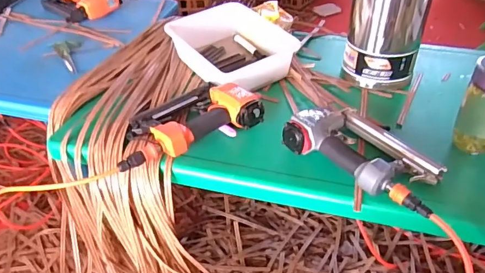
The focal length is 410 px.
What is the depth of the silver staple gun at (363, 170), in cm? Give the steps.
Edges: (283, 128), (433, 213)
True size: about 29.7 cm
Size in the image = sqrt((433 - 283)^2 + (213 - 128)^2) = 172 px
Distance = focal length * true size / size in the image = 410 * 29.7 / 172 = 70.8 cm
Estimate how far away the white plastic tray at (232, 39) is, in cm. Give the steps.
Edges: (181, 17), (282, 79)
True size: about 27.0 cm
Size in the image = sqrt((282 - 181)^2 + (79 - 17)^2) = 119 px
Distance = focal length * true size / size in the image = 410 * 27.0 / 119 = 93.0 cm
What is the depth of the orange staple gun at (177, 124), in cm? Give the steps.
Edges: (117, 163), (263, 105)
True size: about 29.8 cm
Size in the image = sqrt((263 - 117)^2 + (163 - 105)^2) = 157 px
Distance = focal length * true size / size in the image = 410 * 29.8 / 157 = 77.8 cm
